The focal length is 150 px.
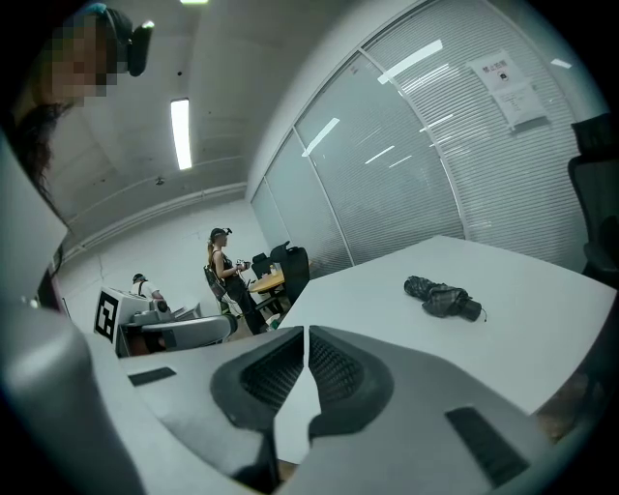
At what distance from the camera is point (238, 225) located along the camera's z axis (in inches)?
111.88

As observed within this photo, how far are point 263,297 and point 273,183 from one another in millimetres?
2253

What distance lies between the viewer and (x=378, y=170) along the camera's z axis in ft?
3.30

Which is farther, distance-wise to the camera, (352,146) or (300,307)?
(352,146)

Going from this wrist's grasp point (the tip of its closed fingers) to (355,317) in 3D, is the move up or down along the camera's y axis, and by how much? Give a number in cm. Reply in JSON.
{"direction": "down", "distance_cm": 17.9}

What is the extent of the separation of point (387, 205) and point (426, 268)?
702 millimetres

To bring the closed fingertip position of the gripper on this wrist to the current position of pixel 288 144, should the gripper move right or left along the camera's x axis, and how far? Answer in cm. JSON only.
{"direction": "left", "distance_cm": 26.6}

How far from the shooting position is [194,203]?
241.9 centimetres

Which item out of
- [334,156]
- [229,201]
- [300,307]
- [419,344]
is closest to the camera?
[419,344]

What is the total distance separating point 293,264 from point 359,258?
69.3cm

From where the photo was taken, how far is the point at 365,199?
1190mm

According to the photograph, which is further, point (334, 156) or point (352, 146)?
point (334, 156)

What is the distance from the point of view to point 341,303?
0.59 meters

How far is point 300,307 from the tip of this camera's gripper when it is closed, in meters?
0.64

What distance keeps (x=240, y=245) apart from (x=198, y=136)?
2.10m

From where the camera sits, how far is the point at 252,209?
9.785ft

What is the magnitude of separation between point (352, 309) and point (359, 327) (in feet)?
0.37

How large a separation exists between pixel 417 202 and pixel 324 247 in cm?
112.7

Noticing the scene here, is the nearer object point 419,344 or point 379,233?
point 419,344

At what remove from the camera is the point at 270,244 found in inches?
114.77

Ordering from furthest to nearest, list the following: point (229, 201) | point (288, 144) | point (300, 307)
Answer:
point (229, 201), point (288, 144), point (300, 307)

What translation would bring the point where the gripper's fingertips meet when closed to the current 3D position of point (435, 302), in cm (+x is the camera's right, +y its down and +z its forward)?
(31.8, 7.9, 18.1)

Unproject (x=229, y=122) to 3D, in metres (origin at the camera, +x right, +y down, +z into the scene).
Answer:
(-1.372, -2.155, 1.815)

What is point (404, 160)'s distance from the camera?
836 millimetres

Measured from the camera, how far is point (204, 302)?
7.517 ft

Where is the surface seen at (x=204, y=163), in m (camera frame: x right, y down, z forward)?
(-1.849, -1.492, 1.997)

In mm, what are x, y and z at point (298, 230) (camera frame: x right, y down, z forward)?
(-177, -268, 2058)
